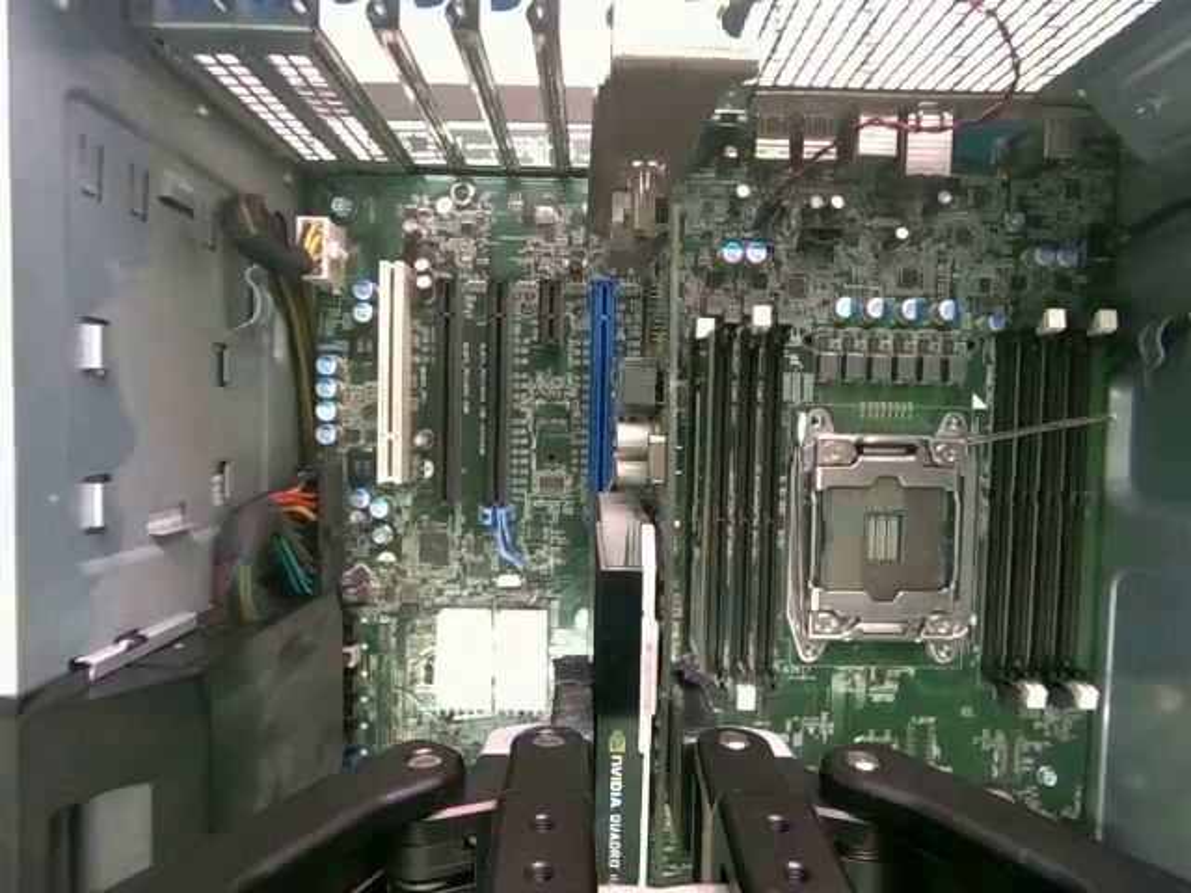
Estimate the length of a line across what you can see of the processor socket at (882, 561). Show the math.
Physical span ~ 8.4 cm
Edge pixels: (882, 434), (882, 640)
Apparent span = 640 - 434 = 206 px
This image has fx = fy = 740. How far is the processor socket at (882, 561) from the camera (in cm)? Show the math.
Depth = focal length * physical span / apparent span = 740 * 8.4 / 206 = 30.2 cm
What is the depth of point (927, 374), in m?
0.291
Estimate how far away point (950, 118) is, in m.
0.263
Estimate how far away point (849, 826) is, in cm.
9.5
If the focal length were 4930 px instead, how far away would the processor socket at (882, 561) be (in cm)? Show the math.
Depth = focal length * physical span / apparent span = 4930 * 8.4 / 206 = 201.0 cm
